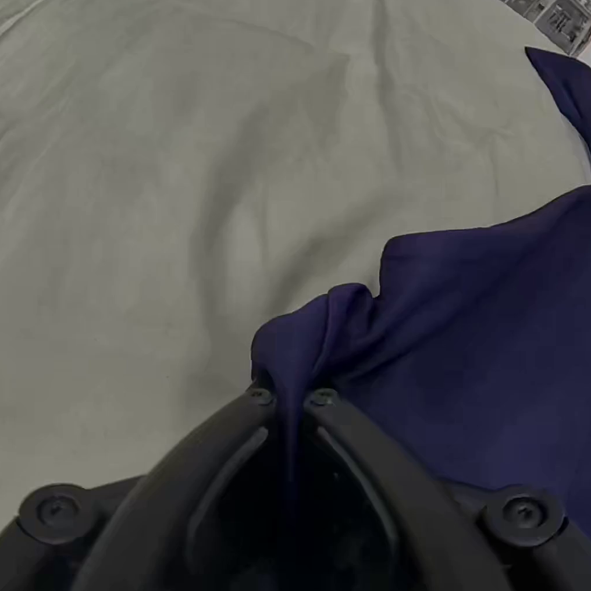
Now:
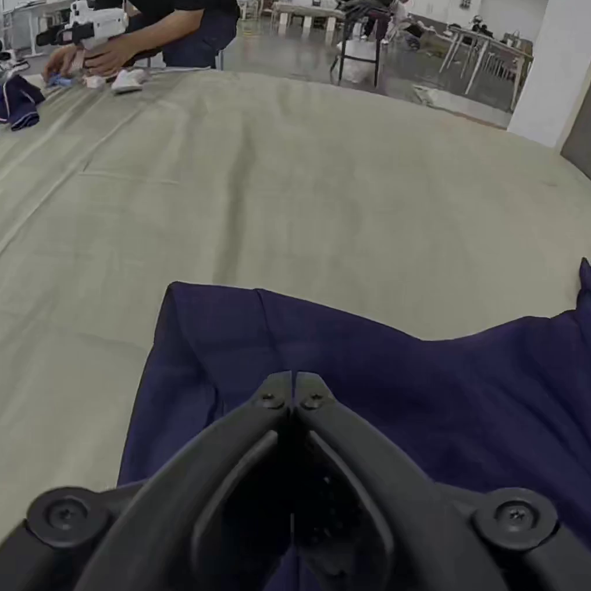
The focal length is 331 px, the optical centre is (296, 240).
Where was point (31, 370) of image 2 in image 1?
[150, 38]
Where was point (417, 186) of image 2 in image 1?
[516, 49]
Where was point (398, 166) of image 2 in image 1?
[499, 29]
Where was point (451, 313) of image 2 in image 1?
[556, 139]
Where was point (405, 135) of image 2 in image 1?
[499, 14]
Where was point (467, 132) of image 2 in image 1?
[546, 42]
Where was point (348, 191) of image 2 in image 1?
[465, 22]
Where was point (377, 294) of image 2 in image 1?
[504, 94]
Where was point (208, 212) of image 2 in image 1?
out of view
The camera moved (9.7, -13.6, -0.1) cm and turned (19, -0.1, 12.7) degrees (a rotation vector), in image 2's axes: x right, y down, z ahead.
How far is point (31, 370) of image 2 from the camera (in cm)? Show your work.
In image 1: (150, 38)
Lens distortion: too large to triangulate
Depth by eye ≈ 18.3 cm
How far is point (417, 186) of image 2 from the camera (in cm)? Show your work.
In image 1: (516, 49)
Lens distortion: too large to triangulate
Depth by eye ≈ 44.7 cm
